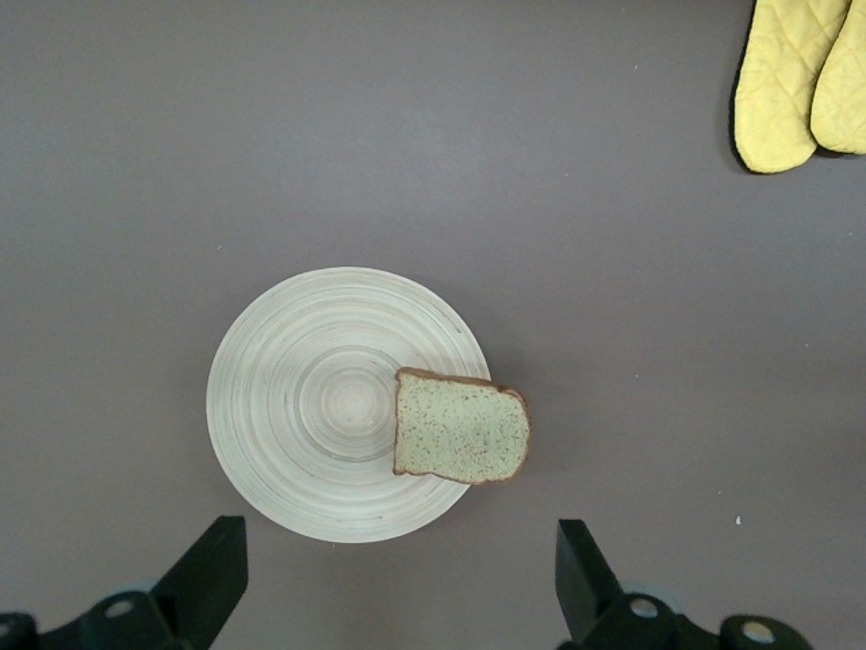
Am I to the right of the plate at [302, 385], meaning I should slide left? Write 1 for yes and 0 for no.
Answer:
1
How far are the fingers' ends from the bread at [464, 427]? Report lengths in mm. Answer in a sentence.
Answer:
The Euclidean distance from the gripper fingertips to the bread at [464, 427] is 375 mm.
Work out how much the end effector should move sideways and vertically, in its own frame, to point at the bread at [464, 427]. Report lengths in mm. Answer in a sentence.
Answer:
The sideways and vertical offset from the gripper's axis to the bread at [464, 427] is 38 mm right and 68 mm down.
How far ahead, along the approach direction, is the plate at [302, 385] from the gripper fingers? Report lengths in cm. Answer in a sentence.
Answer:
Only counting the approach direction, the plate at [302, 385] is forward of the fingertip plane by 39.7 cm.
